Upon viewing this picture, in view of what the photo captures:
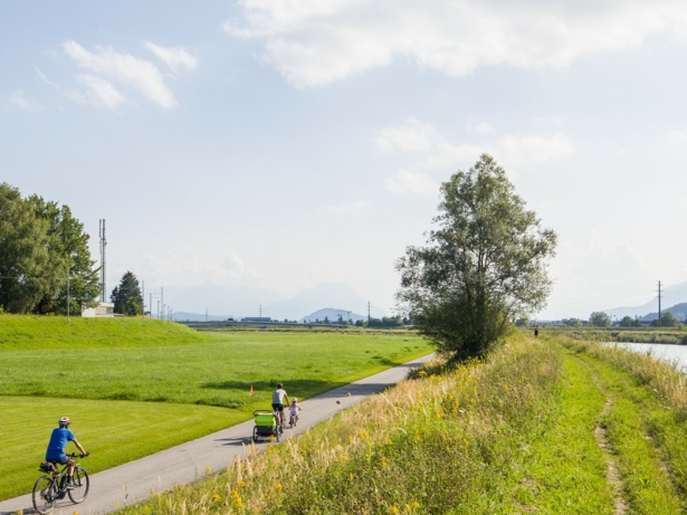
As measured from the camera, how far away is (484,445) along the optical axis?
44.1 feet

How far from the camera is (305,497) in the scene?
34.1ft

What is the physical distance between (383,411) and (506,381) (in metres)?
5.61

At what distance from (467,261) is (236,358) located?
2564cm

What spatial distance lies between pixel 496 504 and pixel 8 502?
11.0 metres

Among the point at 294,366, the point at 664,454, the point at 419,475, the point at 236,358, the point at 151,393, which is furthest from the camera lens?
the point at 236,358

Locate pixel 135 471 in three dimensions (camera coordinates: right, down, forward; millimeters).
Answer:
(-5451, 5626, 18481)

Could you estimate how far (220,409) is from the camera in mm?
30998

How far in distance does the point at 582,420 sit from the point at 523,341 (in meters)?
37.1

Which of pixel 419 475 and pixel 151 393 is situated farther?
pixel 151 393

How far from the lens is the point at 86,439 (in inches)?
898

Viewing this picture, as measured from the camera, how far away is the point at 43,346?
234ft

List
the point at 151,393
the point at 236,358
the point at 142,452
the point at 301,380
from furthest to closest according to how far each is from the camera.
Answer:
the point at 236,358
the point at 301,380
the point at 151,393
the point at 142,452

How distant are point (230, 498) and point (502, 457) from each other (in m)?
5.05

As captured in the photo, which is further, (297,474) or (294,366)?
(294,366)

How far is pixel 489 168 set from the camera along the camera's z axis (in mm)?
49808

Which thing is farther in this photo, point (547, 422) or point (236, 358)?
point (236, 358)

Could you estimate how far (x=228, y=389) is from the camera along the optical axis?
36941 millimetres

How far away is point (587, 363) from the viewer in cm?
4908

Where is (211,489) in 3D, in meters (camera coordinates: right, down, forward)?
(-2.34, 4.11, 12.54)

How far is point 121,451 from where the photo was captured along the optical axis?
2107 centimetres

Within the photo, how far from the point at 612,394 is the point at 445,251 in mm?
20083

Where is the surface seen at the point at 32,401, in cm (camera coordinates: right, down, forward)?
(-1454, 675, 3275)
